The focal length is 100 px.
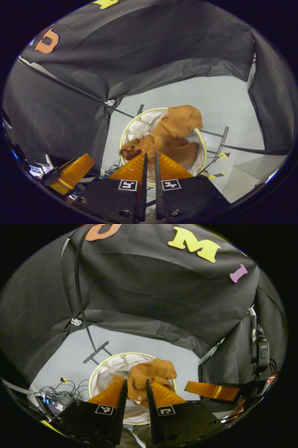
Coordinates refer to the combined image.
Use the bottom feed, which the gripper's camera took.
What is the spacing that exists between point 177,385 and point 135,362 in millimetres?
562

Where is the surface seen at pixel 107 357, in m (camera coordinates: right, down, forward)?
(-0.335, 0.199, 0.747)

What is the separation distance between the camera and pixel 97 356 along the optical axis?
717mm

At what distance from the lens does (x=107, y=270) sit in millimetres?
469

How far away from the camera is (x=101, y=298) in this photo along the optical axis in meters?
0.661

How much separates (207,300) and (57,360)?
1.337 metres

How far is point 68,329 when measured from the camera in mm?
732

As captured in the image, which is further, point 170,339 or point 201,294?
point 170,339

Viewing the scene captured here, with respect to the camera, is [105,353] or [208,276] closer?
[208,276]

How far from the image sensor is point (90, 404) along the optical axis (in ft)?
0.209

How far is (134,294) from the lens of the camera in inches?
25.05

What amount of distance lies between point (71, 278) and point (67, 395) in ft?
3.260

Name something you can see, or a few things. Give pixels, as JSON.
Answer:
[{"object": "round white-lined hamper", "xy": [109, 373]}, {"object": "brown garment", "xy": [152, 371]}]

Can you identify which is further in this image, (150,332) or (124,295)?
(150,332)

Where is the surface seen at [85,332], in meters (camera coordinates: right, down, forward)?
(-0.605, -0.035, 0.817)

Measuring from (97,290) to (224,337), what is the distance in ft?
4.205

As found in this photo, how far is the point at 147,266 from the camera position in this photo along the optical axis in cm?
45.4

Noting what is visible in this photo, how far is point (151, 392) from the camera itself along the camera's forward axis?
4.57 inches
